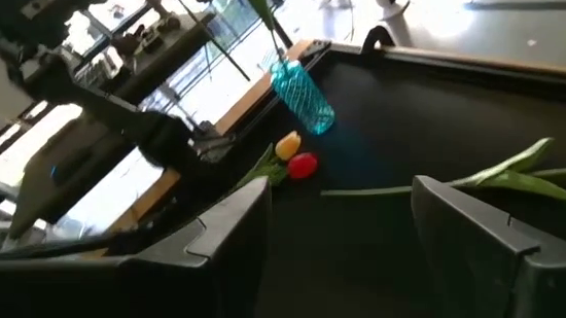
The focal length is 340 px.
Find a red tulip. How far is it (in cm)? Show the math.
Location: (303, 164)
Edge pixels: (287, 166), (317, 166)
Apparent size = 317 - 287 = 30 px
True size ≈ 4.6 cm
Depth = focal length × true size / apparent size = 340 × 4.6 / 30 = 52.1 cm
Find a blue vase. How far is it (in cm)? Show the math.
Location: (293, 85)
Edge pixels: (275, 62), (327, 129)
Apparent size = √((327 - 275)² + (129 - 62)²) = 85 px
True size ≈ 13.7 cm
Depth = focal length × true size / apparent size = 340 × 13.7 / 85 = 54.8 cm
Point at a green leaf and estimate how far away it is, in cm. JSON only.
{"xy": [513, 180], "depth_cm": 32.8}
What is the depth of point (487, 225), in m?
0.071
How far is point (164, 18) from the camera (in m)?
1.104
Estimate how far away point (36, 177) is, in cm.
101.5
